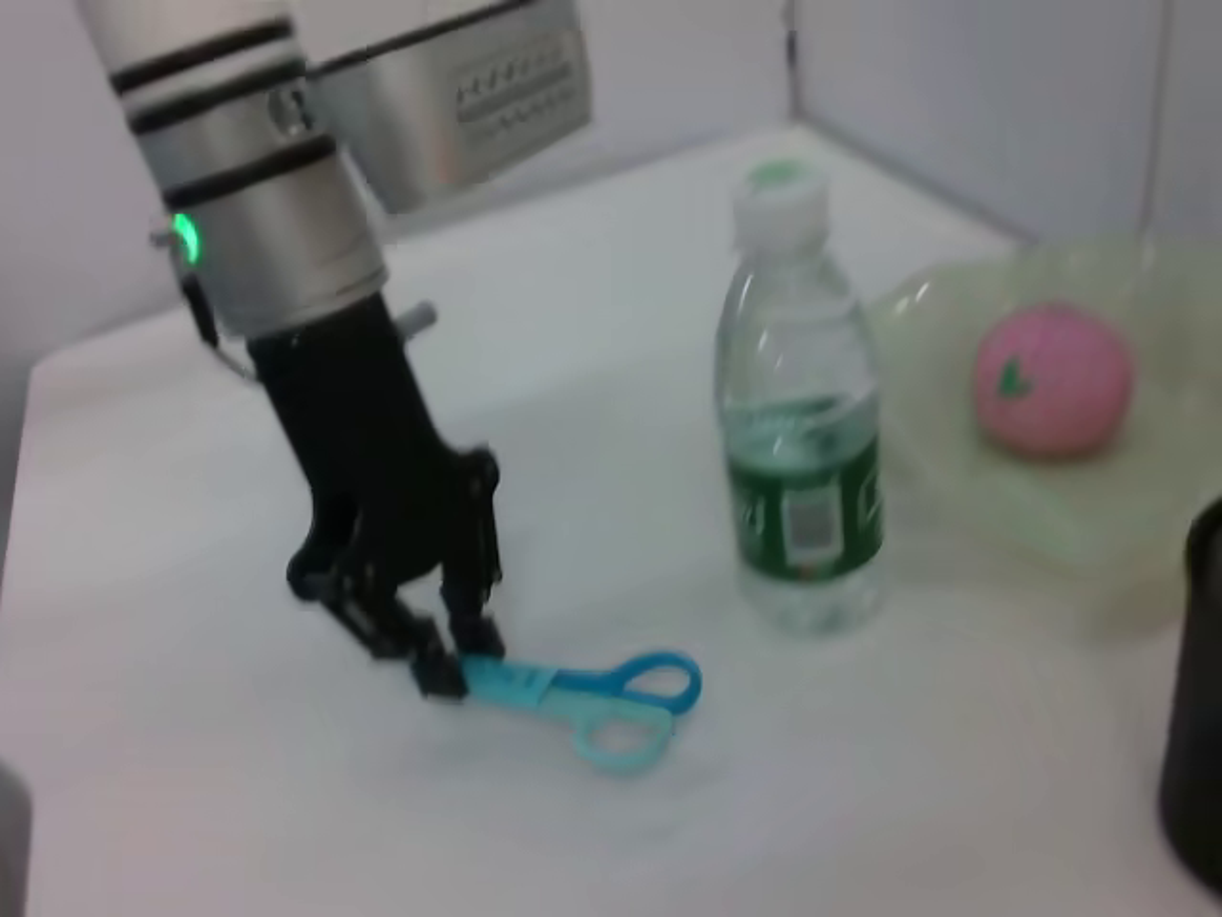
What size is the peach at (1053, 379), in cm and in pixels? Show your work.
Actual size: about 6.9 cm
Edges: (1053, 302), (1053, 457)
Size in pixels = 457 - 302 = 155 px
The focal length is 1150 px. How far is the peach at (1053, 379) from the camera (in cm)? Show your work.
Depth = focal length * actual size / size in pixels = 1150 * 6.9 / 155 = 51.2 cm
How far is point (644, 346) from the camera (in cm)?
68.9
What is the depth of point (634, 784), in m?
0.423
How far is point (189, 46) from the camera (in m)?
0.322
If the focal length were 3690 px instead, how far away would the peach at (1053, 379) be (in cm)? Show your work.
Depth = focal length * actual size / size in pixels = 3690 * 6.9 / 155 = 164.3 cm
